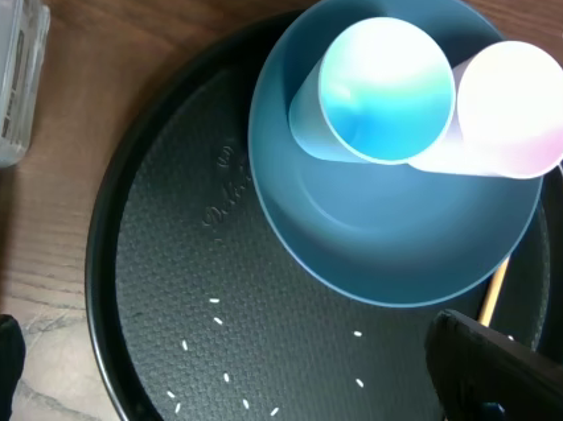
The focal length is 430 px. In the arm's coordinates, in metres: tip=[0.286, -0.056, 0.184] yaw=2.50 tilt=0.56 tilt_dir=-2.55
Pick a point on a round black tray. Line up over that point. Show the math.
Round black tray: pixel (187, 250)
Where the gripper would land: (166, 254)
Error right in the picture ≈ 0.013 m
Error up in the picture ≈ 0.004 m
Picture right, in the arm's axes = (cos(yaw), sin(yaw)) = (cos(2.50), sin(2.50)) = (-0.801, 0.598)
Picture up, in the arm's axes = (-sin(yaw), cos(yaw)) = (-0.598, -0.801)
Move = error right · picture right + error up · picture up = 0.013 · (-0.801, 0.598) + 0.004 · (-0.598, -0.801) = (-0.013, 0.005) m
New position = tip + move = (0.286, -0.056) + (-0.013, 0.005) = (0.273, -0.051) m
Length of the move = √((-0.013)² + 0.005²) = 0.014 m
Lined up to begin with (within 0.02 m)? 0.014 < 0.02, so yes
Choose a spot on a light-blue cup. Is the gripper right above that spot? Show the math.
Light-blue cup: pixel (374, 98)
Where the gripper would land: (166, 254)
Error right in the picture ≈ 0.124 m
Error up in the picture ≈ 0.100 m
Picture right, in the arm's axes = (cos(yaw), sin(yaw)) = (cos(2.50), sin(2.50)) = (-0.801, 0.598)
Picture up, in the arm's axes = (-sin(yaw), cos(yaw)) = (-0.598, -0.801)
Move = error right · picture right + error up · picture up = 0.124 · (-0.801, 0.598) + 0.100 · (-0.598, -0.801) = (-0.159, -0.006) m
New position = tip + move = (0.286, -0.056) + (-0.159, -0.006) = (0.127, -0.062) m
Length of the move = √((-0.159)² + (-0.006)²) = 0.159 m
Lined up (within 0.02 m)? 0.159 ≥ 0.02, so no
